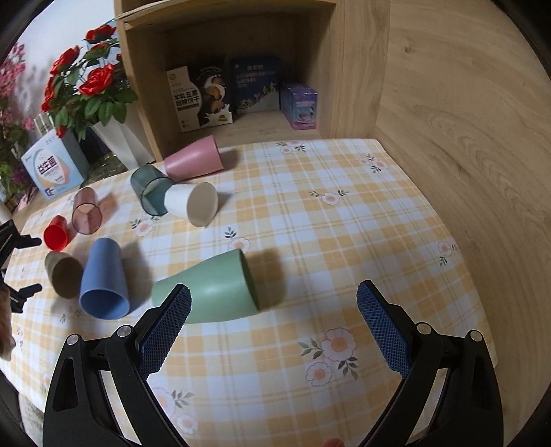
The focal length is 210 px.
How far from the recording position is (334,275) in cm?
25.6

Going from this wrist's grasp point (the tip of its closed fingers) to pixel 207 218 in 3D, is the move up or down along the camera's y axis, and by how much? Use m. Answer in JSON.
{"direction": "up", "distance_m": 0.053}

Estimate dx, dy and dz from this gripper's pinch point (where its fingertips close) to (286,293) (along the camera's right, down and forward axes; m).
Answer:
(0.016, 0.040, 0.116)

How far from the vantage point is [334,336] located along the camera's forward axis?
20.7 cm

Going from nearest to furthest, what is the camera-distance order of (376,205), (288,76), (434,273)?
(434,273) → (376,205) → (288,76)

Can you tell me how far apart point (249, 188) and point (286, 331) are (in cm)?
24.6

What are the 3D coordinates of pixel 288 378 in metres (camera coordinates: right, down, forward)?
(0.018, 0.155, 0.181)

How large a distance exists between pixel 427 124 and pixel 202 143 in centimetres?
43.1

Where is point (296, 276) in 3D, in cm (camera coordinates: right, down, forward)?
(3.1, 5.9, 25.8)

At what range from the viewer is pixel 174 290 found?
95 mm

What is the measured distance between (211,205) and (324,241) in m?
0.175

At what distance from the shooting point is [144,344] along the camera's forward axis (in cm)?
6.1

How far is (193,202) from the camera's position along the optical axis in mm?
280

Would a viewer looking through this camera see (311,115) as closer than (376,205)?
No

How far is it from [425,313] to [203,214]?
13.53 inches

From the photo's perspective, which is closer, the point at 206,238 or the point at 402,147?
the point at 206,238

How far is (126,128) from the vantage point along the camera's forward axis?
37.2 centimetres

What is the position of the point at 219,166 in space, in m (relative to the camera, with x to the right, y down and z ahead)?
(-0.099, -0.119, 0.382)

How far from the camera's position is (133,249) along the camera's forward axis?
295 mm

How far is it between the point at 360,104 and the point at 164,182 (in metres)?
0.459

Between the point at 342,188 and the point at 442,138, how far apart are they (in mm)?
222

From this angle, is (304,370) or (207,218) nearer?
(304,370)

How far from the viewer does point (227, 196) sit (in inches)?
14.14

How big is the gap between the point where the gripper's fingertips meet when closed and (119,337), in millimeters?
93

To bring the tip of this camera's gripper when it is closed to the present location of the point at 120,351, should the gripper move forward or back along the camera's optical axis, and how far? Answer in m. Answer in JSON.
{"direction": "back", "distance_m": 0.077}

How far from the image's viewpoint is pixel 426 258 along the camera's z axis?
0.260 m

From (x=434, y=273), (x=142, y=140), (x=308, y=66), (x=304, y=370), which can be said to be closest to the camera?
(x=304, y=370)
